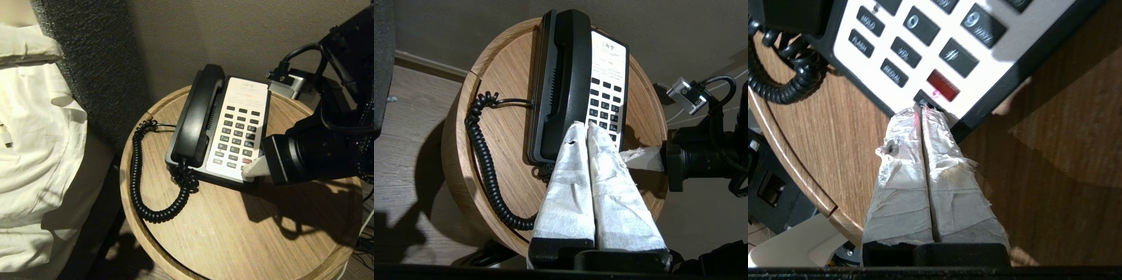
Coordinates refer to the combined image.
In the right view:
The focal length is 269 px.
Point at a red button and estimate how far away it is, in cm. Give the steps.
Pixel: (943, 84)
Opposite edges: (930, 75), (955, 97)
Size in the image = sqrt((955 - 930)^2 + (97 - 75)^2) = 33 px
True size: about 1.5 cm
Depth = focal length * true size / size in the image = 269 * 1.5 / 33 = 12.2 cm
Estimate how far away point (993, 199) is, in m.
0.16
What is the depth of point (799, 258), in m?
0.28
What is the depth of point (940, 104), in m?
0.12
